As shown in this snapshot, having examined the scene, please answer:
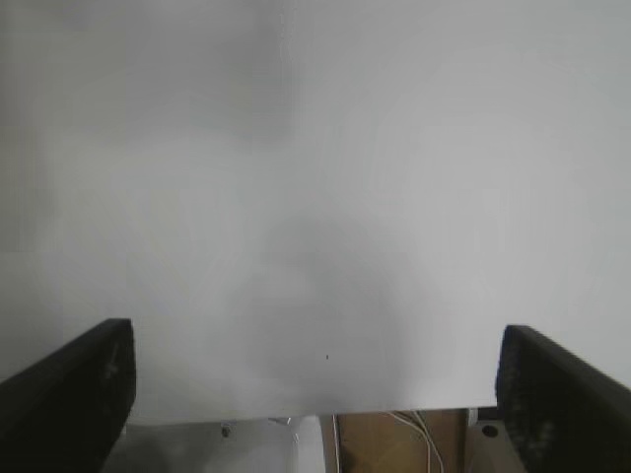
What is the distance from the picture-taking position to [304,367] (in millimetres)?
347

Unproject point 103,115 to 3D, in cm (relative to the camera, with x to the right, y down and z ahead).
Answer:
(-12.6, -6.7, 28.5)

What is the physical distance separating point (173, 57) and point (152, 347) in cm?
18.7

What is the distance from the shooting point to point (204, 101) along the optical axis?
0.28 m

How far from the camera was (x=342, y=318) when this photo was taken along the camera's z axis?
0.33 metres

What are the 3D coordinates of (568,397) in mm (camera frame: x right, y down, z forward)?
(44, 30, 95)

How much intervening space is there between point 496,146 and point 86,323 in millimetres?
280

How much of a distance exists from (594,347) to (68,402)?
1.112 ft

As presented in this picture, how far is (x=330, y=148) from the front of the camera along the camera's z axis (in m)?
0.29

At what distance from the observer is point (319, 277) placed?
1.062 ft

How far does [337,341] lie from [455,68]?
0.19 m

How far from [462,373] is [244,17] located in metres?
0.26

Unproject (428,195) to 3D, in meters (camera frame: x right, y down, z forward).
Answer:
(0.062, -0.024, 0.306)

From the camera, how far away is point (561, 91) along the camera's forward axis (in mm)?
288

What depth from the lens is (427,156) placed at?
29.7cm

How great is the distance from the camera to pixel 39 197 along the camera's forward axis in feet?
0.99

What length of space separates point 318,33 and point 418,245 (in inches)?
5.46

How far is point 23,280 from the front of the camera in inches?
12.64
